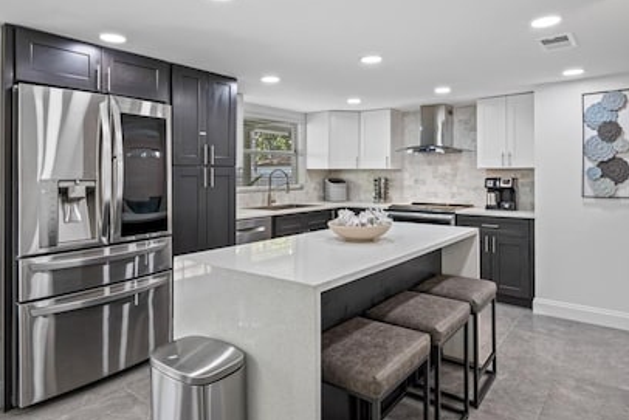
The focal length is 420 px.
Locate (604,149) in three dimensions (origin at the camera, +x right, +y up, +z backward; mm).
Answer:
(2561, 546, -3619)

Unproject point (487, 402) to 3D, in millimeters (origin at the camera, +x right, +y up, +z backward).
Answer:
(1015, -1107, -2586)

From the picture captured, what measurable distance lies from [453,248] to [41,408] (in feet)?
8.97

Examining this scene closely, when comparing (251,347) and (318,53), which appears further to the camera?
(318,53)

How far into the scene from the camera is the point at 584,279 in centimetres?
388

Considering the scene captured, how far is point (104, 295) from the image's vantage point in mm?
2805

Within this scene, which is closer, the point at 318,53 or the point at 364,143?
the point at 318,53

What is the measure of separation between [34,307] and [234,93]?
2198mm

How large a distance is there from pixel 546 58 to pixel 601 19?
0.79 metres

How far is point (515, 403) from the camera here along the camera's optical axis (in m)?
2.58

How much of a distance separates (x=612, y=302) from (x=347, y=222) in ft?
9.54

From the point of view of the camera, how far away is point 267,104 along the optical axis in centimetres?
521

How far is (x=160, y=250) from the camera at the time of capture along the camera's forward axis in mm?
3124

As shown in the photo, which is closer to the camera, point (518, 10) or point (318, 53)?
point (518, 10)

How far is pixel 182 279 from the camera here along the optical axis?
200 cm

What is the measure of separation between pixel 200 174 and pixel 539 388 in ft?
9.25

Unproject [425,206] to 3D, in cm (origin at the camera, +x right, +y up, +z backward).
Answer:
(134, 6, -506)

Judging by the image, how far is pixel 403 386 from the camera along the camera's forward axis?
8.72 ft

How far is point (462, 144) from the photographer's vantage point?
529cm

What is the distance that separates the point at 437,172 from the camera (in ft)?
18.3

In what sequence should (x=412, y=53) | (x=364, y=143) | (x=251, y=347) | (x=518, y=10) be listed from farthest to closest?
(x=364, y=143)
(x=412, y=53)
(x=518, y=10)
(x=251, y=347)

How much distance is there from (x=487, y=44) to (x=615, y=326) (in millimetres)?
2790

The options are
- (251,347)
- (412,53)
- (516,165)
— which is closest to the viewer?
(251,347)
